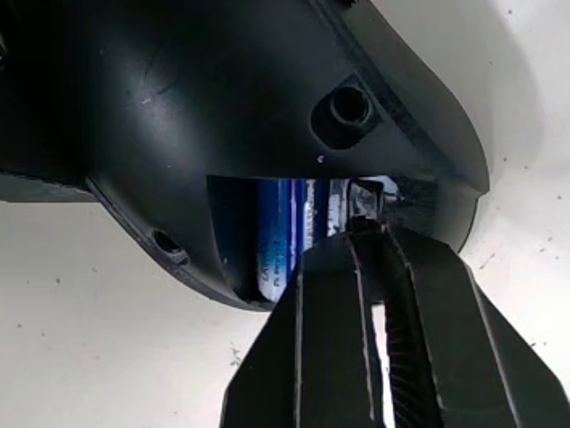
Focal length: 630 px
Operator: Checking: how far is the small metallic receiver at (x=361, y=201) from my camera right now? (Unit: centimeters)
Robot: 10.9 cm
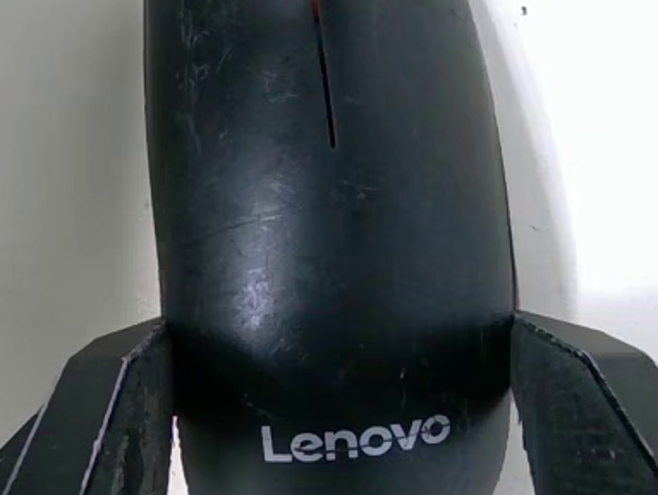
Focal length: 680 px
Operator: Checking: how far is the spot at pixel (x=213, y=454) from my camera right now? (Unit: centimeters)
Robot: 9.2 cm
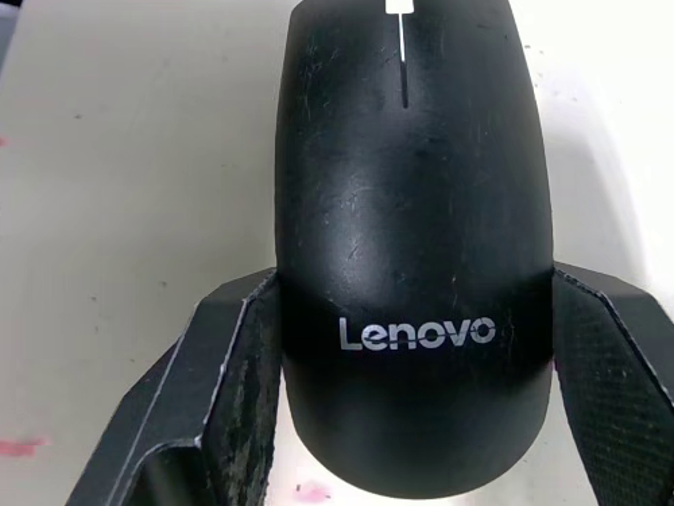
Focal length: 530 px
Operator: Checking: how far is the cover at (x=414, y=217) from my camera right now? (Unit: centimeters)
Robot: 8.6 cm
